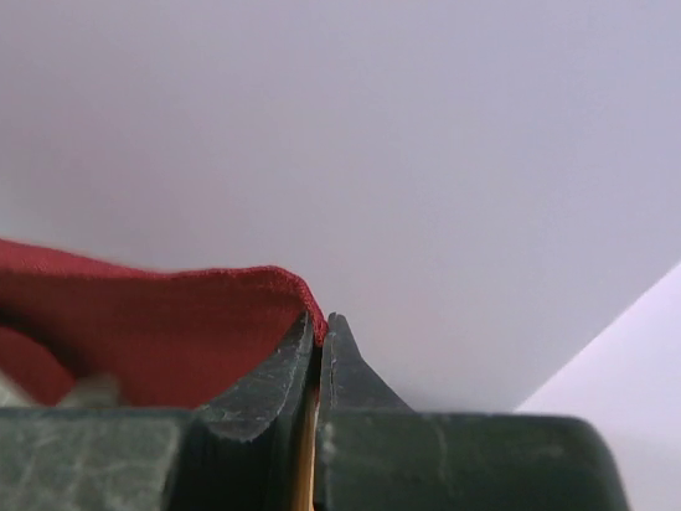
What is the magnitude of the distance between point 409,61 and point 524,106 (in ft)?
0.281

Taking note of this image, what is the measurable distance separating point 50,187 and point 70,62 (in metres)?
0.144

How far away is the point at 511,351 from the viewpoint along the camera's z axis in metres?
0.533

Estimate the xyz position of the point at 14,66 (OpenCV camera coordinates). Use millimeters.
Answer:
(-252, -146, 374)

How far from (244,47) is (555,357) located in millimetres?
437

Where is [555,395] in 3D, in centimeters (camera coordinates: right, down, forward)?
(23.8, 15.5, 53.6)

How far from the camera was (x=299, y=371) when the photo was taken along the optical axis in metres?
0.097

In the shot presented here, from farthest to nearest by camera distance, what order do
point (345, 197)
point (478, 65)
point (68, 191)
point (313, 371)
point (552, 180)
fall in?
point (68, 191)
point (345, 197)
point (552, 180)
point (478, 65)
point (313, 371)

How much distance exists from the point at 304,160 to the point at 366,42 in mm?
106

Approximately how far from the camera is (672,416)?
1.247 feet

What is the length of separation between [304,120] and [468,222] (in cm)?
16.2

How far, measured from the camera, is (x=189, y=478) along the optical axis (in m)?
0.035

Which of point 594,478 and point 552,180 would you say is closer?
point 594,478

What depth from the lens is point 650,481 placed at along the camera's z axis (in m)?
0.383

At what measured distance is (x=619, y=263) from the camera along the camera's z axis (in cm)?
42.2

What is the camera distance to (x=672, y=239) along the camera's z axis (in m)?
0.397

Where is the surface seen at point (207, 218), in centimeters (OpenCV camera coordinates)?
(-12.5, -3.4, 45.9)

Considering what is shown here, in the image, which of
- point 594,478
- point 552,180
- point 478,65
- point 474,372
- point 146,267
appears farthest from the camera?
point 474,372

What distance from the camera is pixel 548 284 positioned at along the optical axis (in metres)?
0.453

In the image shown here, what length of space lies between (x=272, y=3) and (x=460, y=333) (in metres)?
0.366

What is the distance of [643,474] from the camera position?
0.392 meters

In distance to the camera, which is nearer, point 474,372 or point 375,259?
point 375,259

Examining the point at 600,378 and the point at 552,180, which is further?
the point at 600,378
